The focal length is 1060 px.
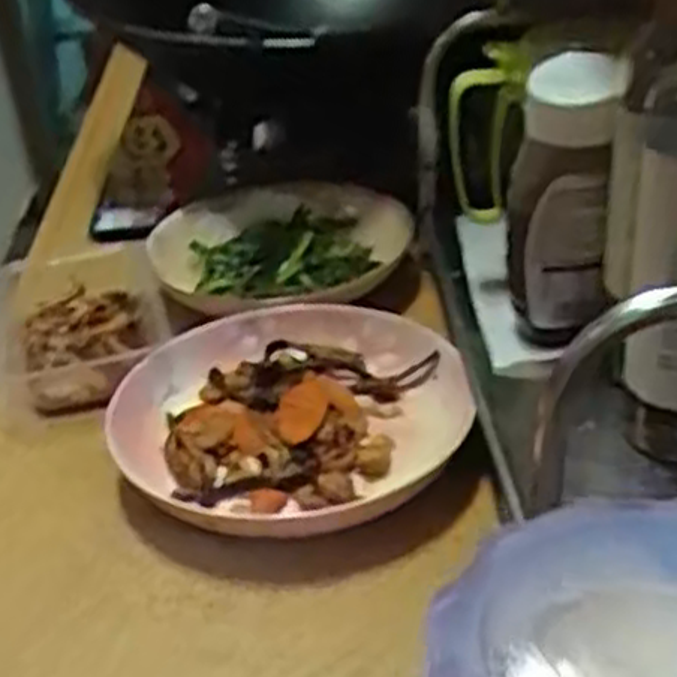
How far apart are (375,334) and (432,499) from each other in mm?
156

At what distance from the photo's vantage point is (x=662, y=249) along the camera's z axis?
52.1 cm

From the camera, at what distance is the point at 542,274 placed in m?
0.627

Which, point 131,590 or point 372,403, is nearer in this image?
point 131,590

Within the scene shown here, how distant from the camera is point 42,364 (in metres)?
0.705

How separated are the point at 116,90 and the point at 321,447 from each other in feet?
2.178

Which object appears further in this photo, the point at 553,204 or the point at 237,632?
the point at 553,204

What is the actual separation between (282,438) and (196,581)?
100 mm

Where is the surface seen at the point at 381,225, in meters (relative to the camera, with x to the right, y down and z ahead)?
(0.032, -0.084, 0.802)

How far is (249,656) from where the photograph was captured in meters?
0.501

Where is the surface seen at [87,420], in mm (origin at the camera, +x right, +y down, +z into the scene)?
(-155, 50, 645)

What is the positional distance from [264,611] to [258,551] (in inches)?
1.58

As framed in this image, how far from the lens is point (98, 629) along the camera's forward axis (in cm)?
51.5

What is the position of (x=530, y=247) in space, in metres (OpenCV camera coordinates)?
(0.111, -0.052, 0.621)

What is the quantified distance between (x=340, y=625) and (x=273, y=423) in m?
0.138

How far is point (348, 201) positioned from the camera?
0.830 meters

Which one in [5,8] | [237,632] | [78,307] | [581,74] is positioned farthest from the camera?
[5,8]

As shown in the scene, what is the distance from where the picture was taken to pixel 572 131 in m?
0.582

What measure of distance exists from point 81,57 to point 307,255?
7.362ft

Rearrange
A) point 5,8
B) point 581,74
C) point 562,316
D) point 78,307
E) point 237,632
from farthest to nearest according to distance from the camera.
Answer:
point 5,8, point 78,307, point 562,316, point 581,74, point 237,632

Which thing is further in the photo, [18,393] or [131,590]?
[18,393]

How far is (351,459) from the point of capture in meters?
0.591
